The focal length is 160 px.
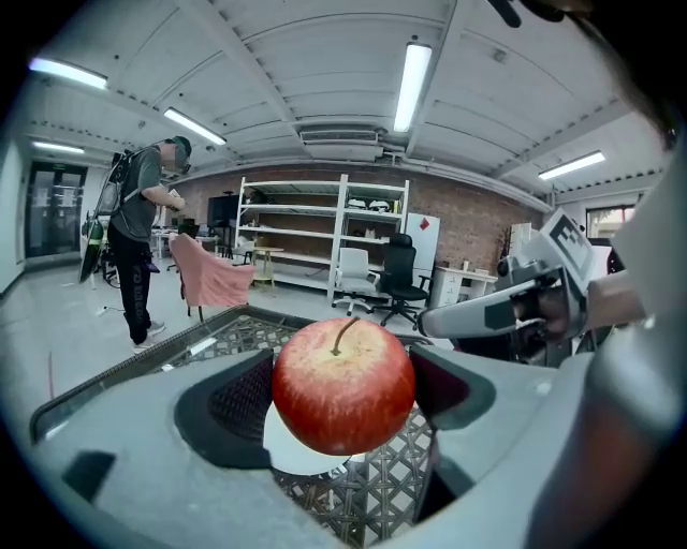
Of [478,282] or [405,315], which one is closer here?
[405,315]

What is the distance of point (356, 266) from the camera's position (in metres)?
2.527

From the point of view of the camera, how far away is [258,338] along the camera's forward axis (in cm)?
36.7

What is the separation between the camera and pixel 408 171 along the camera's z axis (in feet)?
9.430

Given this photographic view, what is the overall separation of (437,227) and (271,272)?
9.040ft

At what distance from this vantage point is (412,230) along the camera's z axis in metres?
2.436

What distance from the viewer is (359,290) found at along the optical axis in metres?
2.198

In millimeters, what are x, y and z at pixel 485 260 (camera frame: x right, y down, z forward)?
(3095, -239, 2896)

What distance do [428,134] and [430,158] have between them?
0.761 metres

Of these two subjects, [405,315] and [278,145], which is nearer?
[405,315]

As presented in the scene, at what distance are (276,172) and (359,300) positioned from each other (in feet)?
11.017

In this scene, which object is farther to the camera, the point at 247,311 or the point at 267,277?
the point at 267,277

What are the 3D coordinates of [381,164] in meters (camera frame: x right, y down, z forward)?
(0.725, -2.086, 2.802)

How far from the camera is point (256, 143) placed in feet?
8.995

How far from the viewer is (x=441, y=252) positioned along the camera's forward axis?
9.943 feet

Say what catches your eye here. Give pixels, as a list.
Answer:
- apple (345,385)

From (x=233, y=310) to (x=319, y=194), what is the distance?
10.408 feet

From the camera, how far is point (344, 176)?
2412mm
